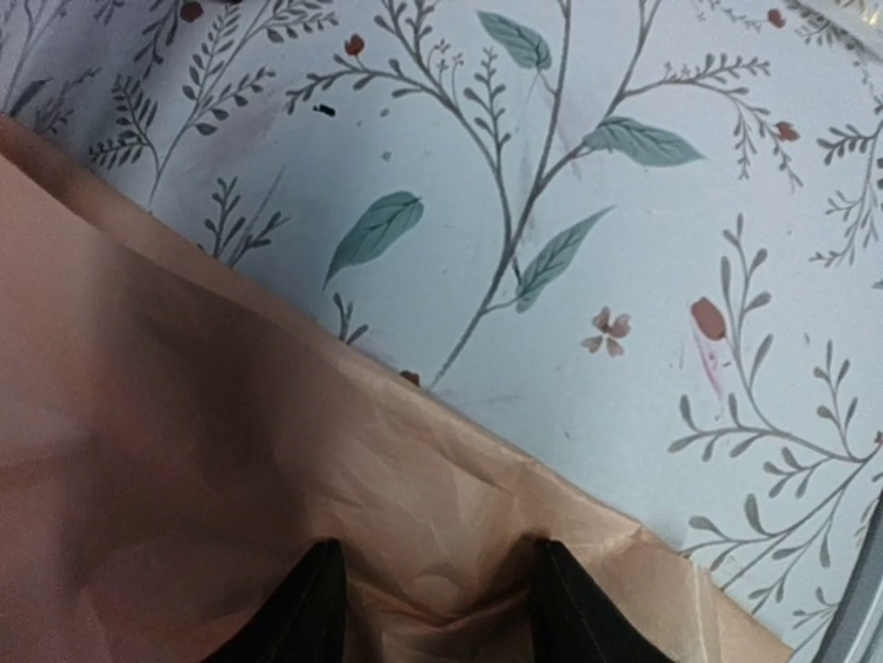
In the photo, the paper at pixel 195,434 is found to the left of the gripper.
